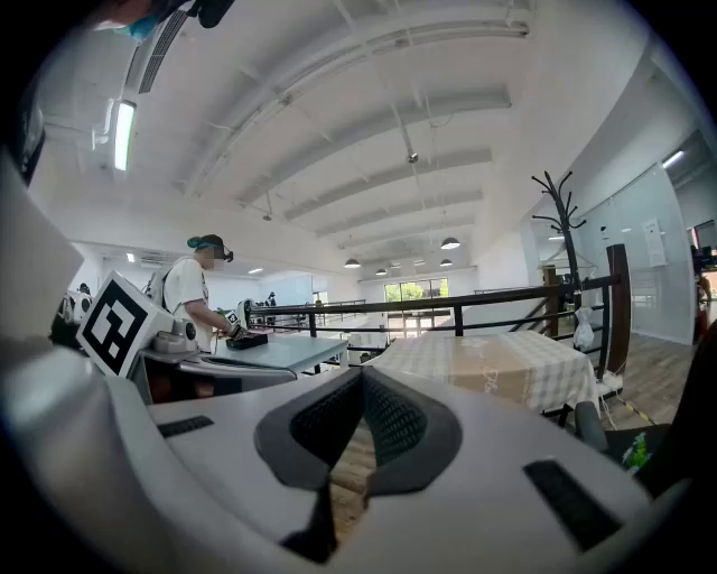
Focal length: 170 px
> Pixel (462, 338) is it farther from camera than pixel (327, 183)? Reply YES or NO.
NO.
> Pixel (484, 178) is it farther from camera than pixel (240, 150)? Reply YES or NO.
YES.
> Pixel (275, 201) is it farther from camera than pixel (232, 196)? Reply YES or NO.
YES.
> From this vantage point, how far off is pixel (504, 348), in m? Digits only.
0.70
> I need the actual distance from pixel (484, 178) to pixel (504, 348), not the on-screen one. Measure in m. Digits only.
4.41
